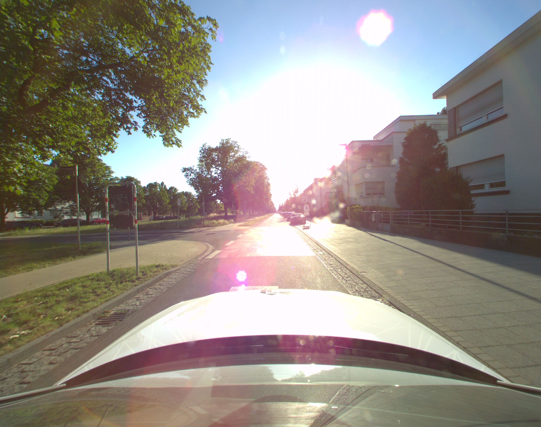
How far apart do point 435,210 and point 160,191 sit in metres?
61.2

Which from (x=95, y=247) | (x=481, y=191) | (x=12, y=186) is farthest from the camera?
(x=481, y=191)

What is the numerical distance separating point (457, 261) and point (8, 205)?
4506 centimetres

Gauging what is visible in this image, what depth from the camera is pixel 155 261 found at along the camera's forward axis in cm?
667

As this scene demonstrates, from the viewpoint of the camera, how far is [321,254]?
287 inches

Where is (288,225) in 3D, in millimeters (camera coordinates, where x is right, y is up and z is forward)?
(1653, -1560, 24139)

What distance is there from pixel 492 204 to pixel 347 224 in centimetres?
1022

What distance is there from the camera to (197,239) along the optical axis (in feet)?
43.1

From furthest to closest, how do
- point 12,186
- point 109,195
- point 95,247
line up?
1. point 95,247
2. point 12,186
3. point 109,195

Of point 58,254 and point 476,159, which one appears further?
point 476,159

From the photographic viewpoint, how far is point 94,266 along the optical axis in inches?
233

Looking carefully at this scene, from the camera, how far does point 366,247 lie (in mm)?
7862

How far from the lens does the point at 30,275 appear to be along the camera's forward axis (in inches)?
198

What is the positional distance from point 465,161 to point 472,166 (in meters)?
0.42

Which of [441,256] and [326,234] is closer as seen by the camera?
[441,256]

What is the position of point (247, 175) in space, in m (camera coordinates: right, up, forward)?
(-4.25, 5.65, 31.65)

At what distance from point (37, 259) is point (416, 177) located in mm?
21055

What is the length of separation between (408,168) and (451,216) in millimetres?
9549

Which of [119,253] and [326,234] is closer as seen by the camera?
[119,253]

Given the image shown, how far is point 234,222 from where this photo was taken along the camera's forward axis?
106 feet

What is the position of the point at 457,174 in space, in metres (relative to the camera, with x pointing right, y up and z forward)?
(9.60, 1.97, 10.62)

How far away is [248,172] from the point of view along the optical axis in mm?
33711

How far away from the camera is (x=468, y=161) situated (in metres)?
9.94
